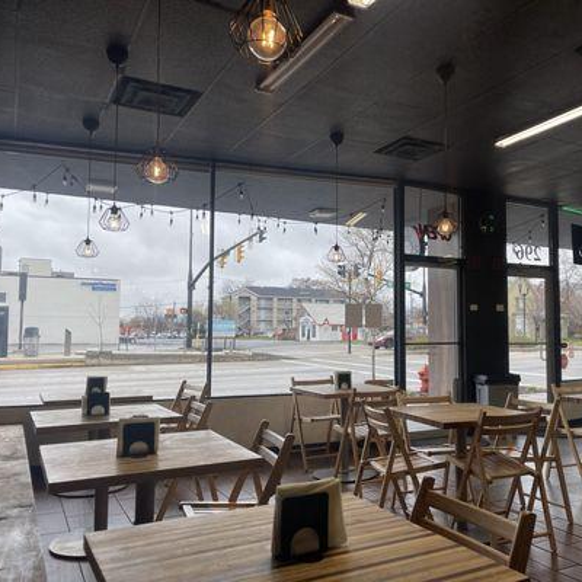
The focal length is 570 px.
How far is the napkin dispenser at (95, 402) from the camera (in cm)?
382.5
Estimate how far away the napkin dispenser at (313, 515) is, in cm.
147.9
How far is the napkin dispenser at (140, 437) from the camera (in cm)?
263.2
